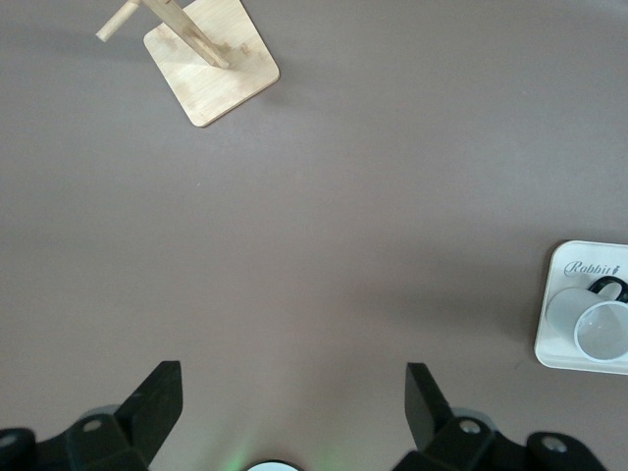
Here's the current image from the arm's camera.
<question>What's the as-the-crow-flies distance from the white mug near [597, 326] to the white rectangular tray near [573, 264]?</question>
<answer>Approx. 101 millimeters</answer>
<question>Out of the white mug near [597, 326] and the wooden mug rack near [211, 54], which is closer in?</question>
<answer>The wooden mug rack</answer>
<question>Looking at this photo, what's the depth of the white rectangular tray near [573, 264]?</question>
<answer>Approx. 622 millimeters</answer>
